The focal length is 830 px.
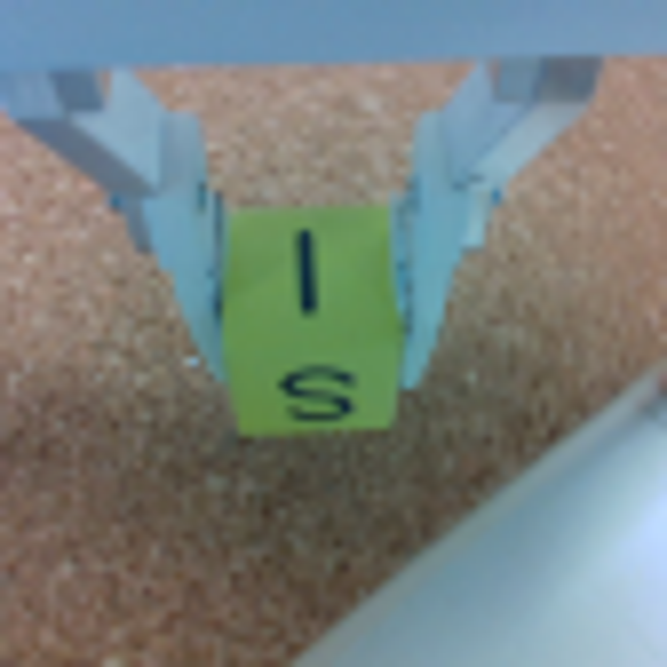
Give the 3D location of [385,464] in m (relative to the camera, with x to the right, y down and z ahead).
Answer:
(0.011, 0.034, 0.219)

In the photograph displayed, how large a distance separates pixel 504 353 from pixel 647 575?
0.07 meters

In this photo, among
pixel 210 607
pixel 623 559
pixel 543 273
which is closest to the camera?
pixel 210 607

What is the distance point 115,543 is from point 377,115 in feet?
0.54

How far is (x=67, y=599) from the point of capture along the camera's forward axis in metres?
0.20

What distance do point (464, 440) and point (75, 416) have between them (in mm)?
103

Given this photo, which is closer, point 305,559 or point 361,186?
point 305,559

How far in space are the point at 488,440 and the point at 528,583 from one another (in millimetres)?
37

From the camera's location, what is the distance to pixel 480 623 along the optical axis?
20.6 centimetres

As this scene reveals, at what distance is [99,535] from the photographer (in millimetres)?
205

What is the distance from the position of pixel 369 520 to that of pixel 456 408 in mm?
40

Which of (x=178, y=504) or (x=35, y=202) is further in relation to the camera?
(x=35, y=202)

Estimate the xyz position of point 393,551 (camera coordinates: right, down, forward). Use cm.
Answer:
(1.3, 5.4, 20.8)

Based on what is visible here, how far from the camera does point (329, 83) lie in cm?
29.1

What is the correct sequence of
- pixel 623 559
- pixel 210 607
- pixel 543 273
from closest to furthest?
pixel 210 607 → pixel 623 559 → pixel 543 273

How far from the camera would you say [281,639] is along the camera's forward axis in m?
0.20

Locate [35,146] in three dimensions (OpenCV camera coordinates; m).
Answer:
(-0.098, -0.060, 0.269)

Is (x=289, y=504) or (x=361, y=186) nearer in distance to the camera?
(x=289, y=504)

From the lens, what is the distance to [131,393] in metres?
0.23

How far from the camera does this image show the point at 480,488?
21.7 cm

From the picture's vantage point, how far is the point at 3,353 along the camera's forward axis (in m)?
0.23

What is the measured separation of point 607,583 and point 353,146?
6.06 inches

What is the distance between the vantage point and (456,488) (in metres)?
0.22
